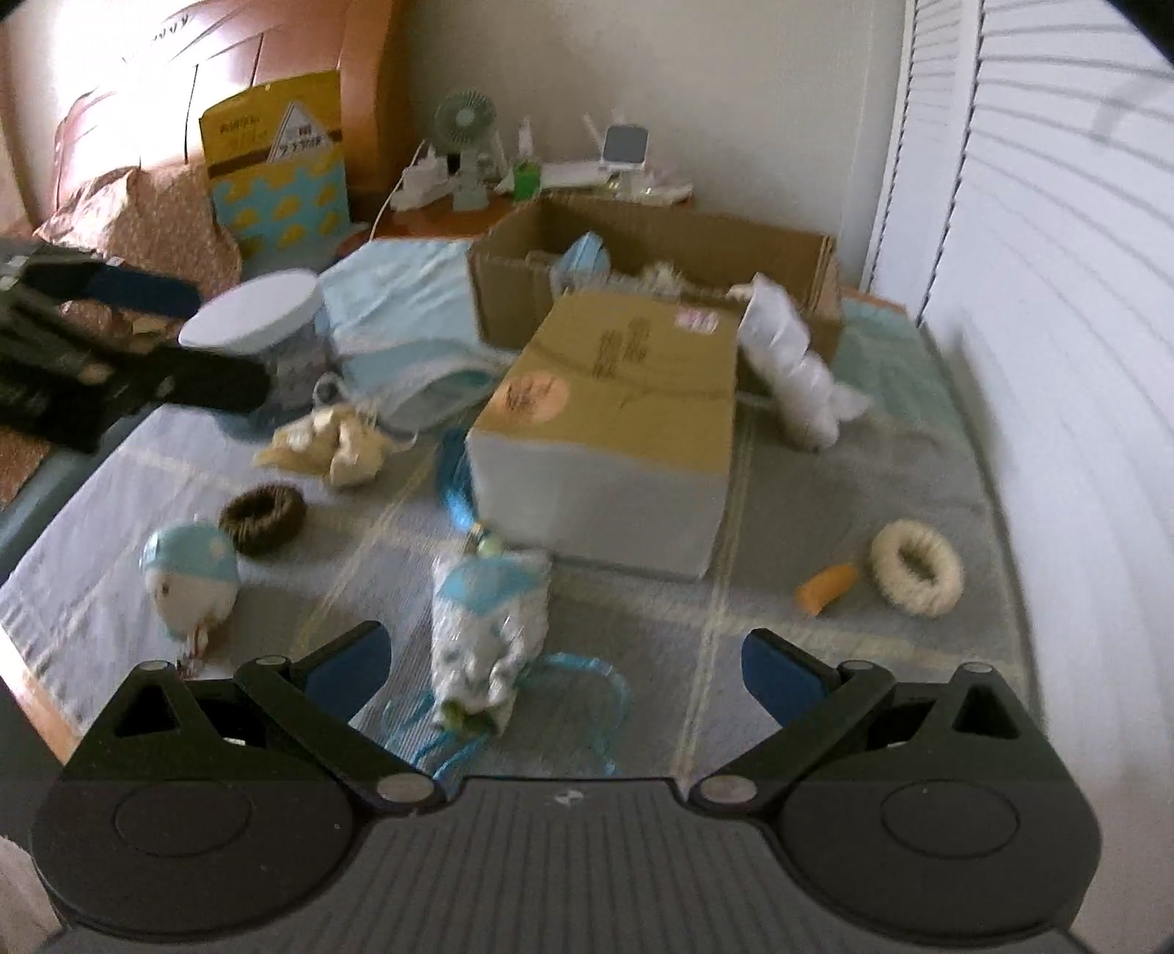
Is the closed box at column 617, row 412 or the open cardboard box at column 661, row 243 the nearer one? the closed box
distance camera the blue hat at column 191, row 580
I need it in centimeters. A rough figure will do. approximately 18 cm
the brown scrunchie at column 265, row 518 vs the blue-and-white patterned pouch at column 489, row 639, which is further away the brown scrunchie
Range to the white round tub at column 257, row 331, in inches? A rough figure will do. approximately 10 in
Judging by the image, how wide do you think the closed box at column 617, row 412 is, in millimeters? approximately 92 mm
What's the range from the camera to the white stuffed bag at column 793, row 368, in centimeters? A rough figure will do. approximately 25 cm
